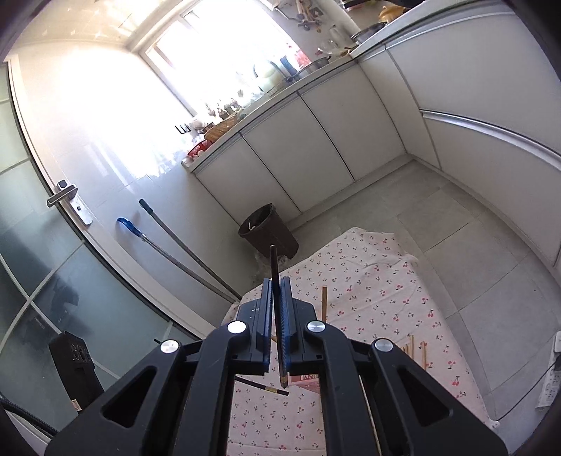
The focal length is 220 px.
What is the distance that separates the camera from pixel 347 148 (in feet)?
3.75

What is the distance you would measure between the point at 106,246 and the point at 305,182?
109.0 centimetres

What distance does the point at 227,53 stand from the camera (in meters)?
1.35

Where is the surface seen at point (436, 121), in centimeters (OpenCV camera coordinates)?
(62.7, -43.3, 59.2)

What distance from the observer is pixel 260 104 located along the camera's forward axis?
4.738ft

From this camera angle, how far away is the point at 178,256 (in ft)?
2.86

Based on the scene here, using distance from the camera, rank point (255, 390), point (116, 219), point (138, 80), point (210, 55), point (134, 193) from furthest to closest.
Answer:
point (210, 55), point (138, 80), point (134, 193), point (116, 219), point (255, 390)

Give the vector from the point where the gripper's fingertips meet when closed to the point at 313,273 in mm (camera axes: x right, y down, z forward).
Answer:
(108, 87, 505)

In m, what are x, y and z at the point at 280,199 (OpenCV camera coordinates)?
(0.022, -0.205, 1.346)

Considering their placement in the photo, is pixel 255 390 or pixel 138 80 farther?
pixel 138 80

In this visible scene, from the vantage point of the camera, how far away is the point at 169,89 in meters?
1.51

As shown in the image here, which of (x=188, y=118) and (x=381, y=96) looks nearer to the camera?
(x=381, y=96)

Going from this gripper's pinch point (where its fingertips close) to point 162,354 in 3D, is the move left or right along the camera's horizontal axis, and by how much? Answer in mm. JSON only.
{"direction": "left", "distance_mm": 40}

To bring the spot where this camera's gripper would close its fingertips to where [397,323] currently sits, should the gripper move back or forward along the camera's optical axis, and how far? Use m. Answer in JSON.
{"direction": "forward", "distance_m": 0.226}

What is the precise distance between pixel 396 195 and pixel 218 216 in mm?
1055

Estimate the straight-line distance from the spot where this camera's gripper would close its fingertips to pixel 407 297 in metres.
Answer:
0.39

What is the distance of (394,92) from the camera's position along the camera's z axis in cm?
75.1

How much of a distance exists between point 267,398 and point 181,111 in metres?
2.02

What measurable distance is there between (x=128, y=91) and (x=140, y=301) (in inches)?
55.11

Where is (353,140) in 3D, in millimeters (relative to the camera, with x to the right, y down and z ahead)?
(439, -526, 1116)

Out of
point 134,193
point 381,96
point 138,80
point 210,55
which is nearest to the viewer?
point 134,193

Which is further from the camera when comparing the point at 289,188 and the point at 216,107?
the point at 216,107

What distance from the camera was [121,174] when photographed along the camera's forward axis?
755 mm

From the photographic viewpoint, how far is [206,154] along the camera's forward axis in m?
1.19

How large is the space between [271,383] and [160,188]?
3.213 feet

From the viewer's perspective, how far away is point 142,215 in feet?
2.60

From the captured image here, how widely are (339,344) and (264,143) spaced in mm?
1223
